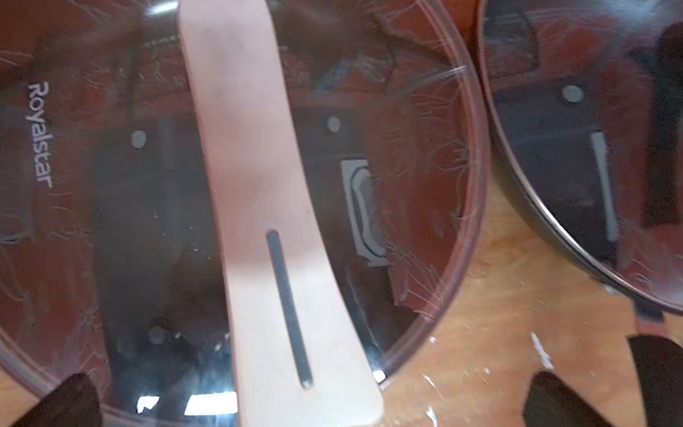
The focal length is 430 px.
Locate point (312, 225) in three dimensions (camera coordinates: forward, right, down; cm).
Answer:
(18.0, -1.2, 0.4)

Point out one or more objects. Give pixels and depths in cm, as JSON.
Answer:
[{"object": "cream handle", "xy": [260, 192], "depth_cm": 17.5}]

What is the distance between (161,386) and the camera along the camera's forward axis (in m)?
0.212

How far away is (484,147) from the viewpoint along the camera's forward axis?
27.4cm

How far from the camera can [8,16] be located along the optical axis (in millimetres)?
215

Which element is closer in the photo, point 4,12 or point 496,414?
point 4,12

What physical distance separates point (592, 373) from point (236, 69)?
35.7 cm

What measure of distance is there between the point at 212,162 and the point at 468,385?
0.263m

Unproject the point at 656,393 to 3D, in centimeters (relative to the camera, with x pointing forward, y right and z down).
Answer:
(28.2, 18.4, 9.7)

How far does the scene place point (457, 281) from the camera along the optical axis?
0.255 m

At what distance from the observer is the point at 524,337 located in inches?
14.25

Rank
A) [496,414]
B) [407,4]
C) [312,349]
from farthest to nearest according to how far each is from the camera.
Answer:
[496,414], [407,4], [312,349]

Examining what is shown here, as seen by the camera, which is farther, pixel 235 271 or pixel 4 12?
pixel 4 12

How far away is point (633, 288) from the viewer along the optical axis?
0.288 metres

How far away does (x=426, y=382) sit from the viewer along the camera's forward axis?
336mm

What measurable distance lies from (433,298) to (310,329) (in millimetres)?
101

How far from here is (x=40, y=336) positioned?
0.203m

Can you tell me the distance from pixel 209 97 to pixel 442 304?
16.4 cm
